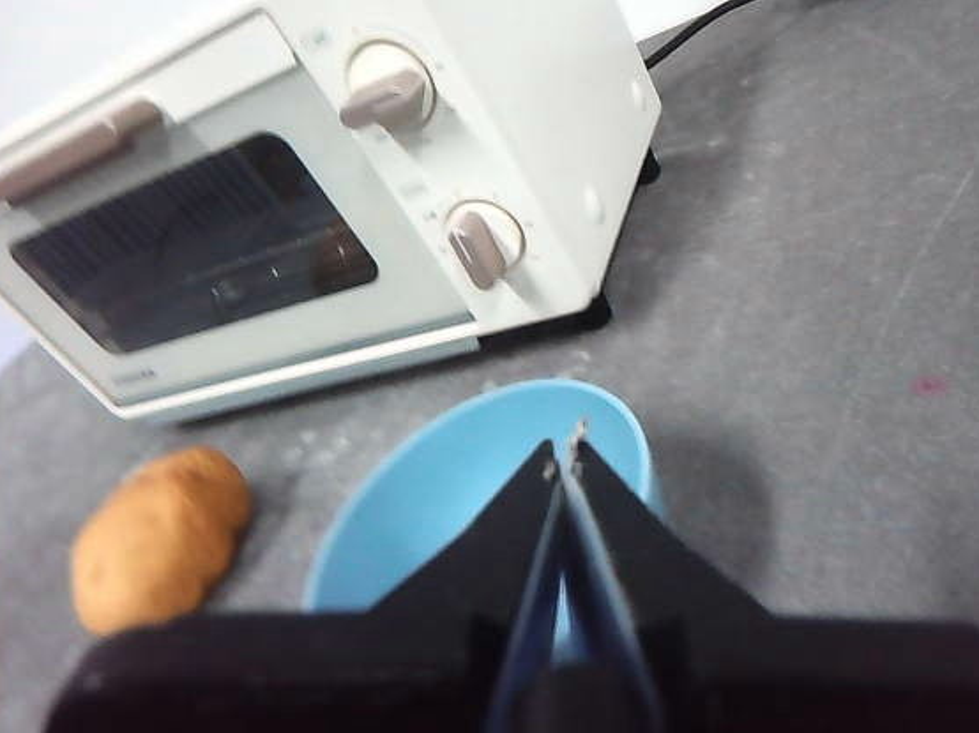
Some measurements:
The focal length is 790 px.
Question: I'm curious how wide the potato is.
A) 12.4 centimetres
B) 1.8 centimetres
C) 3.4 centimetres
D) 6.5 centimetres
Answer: D

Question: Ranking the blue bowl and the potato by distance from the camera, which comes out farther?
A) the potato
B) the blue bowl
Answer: A

